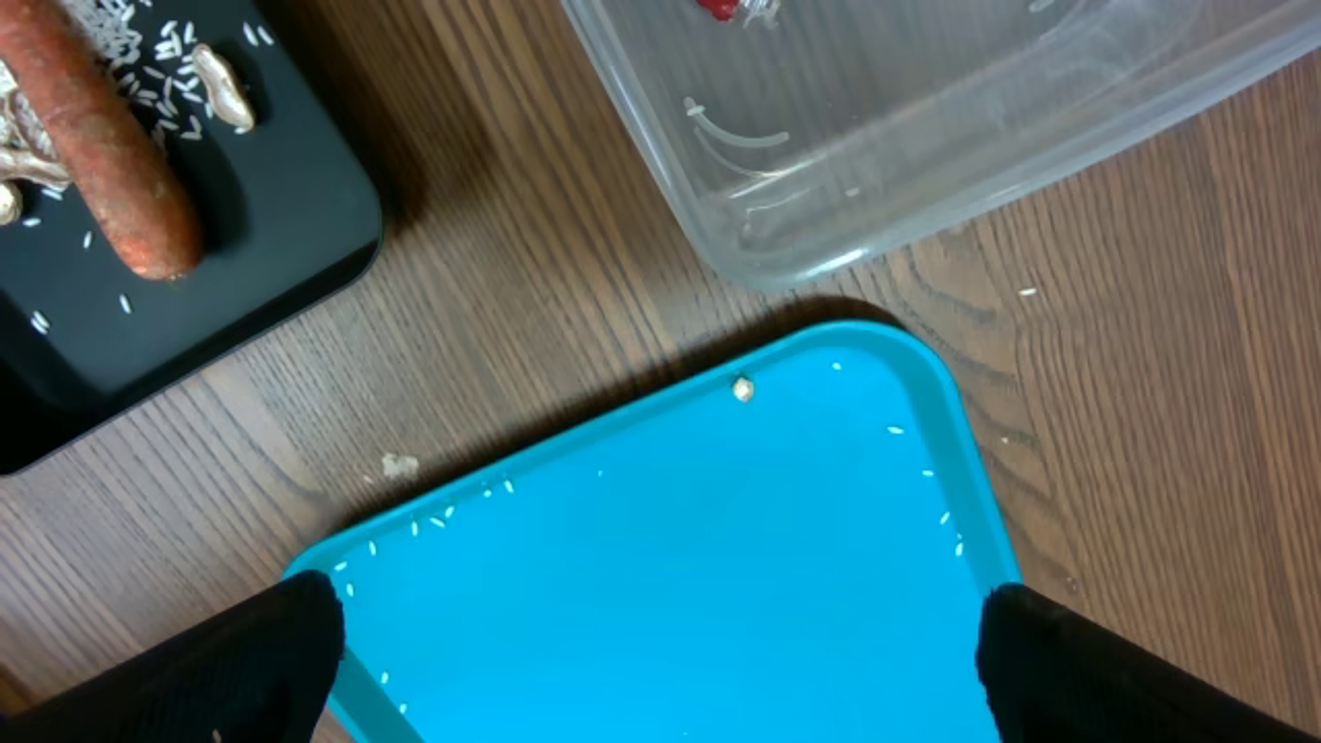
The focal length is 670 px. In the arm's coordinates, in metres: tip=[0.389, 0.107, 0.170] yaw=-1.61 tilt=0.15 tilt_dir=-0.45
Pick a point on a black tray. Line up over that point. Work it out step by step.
Black tray: at (277, 182)
Going straight down, the gripper lands at: (636, 317)
Error right in the picture ≈ -0.128 m
Error up in the picture ≈ 0.050 m
Picture right, in the arm's axes = (cos(yaw), sin(yaw)) = (cos(-1.61), sin(-1.61)) = (-0.039, -0.999)
Picture up, in the arm's axes = (-sin(yaw), cos(yaw)) = (0.999, -0.039)
Move = error right × picture right + error up × picture up = -0.128 × (-0.039, -0.999) + 0.050 × (0.999, -0.039) = (0.055, 0.126) m
New position = tip + move = (0.389, 0.107) + (0.055, 0.126) = (0.444, 0.233) m
Length of the move = √(0.055² + 0.126²) = 0.137 m
Already lined up (within 0.02 m)? 0.137 ≥ 0.02, so no
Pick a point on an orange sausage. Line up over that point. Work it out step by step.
Orange sausage: at (131, 188)
Going straight down, the gripper lands at: (636, 317)
Error right in the picture ≈ -0.164 m
Error up in the picture ≈ 0.049 m
Picture right, in the arm's axes = (cos(yaw), sin(yaw)) = (cos(-1.61), sin(-1.61)) = (-0.039, -0.999)
Picture up, in the arm's axes = (-sin(yaw), cos(yaw)) = (0.999, -0.039)
Move = error right × picture right + error up × picture up = -0.164 × (-0.039, -0.999) + 0.049 × (0.999, -0.039) = (0.055, 0.162) m
New position = tip + move = (0.389, 0.107) + (0.055, 0.162) = (0.444, 0.269) m
Length of the move = √(0.055² + 0.162²) = 0.171 m
Already lined up (within 0.02 m)? 0.171 ≥ 0.02, so no
